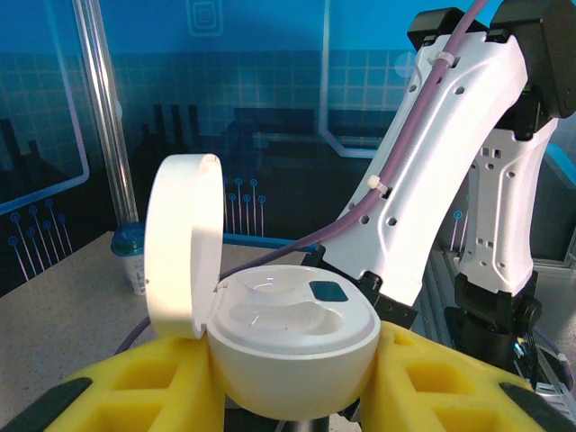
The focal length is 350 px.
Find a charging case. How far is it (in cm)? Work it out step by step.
Pixel: (292, 330)
Edge pixels: (148, 209), (353, 400)
Apparent size = √((353 − 148)² + (400 − 209)²) = 280 px
True size ≈ 5.5 cm
Depth = focal length × true size ÷ apparent size = 350 × 5.5 ÷ 280 = 6.9 cm
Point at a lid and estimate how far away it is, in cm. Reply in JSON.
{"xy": [184, 220], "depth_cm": 5.9}
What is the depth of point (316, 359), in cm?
6.2
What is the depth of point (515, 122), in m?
0.285
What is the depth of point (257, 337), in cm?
6.5
